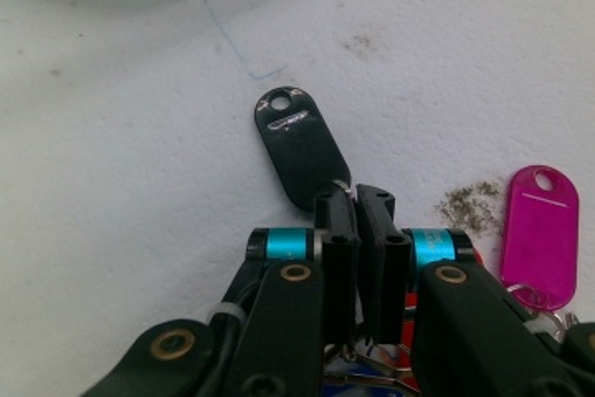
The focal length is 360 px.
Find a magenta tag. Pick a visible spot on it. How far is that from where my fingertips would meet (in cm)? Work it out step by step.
Where the fingertips would meet: pixel (348, 218), depth ~ 11.2 cm
Magenta tag: pixel (541, 240), depth ~ 11.0 cm
Forward = object depth - fingertip depth = 11.0 - 11.2 = -0.2 cm
Right of the fingertips ~ 6.0 cm
Down from the fingertips ~ 0.7 cm
Distance = sqrt(forward**2 + right**2 + down**2) = sqrt((-0.2)**2 + 6.0**2 + 0.7**2) = 6.0 cm
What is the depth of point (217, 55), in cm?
13.3
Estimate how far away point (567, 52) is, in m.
0.136
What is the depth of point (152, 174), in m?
0.119
